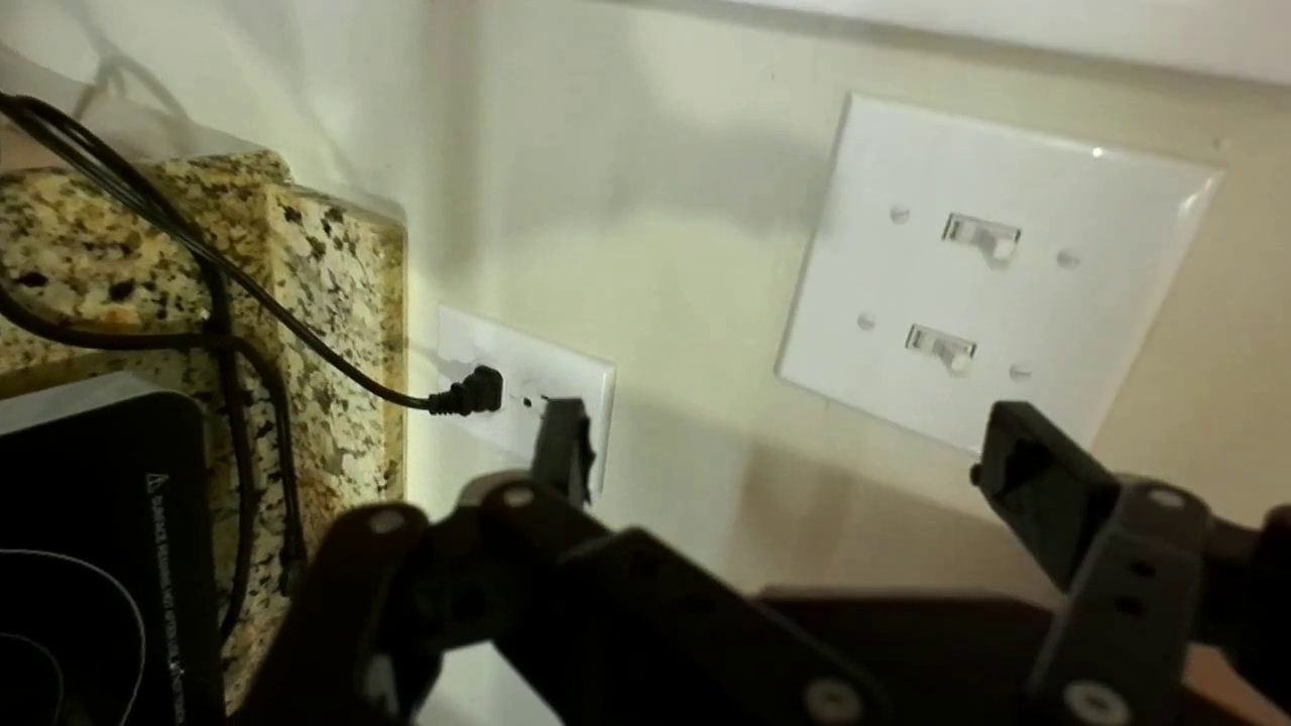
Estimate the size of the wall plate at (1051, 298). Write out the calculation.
Actual size ≈ 12.2 cm
Opposite edges: (953, 444), (1036, 132)
Size in the image = √((1036 − 953)² + (444 − 132)²) = 323 px
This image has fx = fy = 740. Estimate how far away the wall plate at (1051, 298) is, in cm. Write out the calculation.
Distance from the camera = focal length × actual size ÷ size in the image = 740 × 12.2 ÷ 323 = 28.0 cm
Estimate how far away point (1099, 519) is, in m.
0.122
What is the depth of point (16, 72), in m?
0.621
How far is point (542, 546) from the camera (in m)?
0.103
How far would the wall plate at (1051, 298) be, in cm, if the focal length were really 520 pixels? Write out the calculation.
Distance from the camera = focal length × actual size ÷ size in the image = 520 × 12.2 ÷ 323 = 19.6 cm
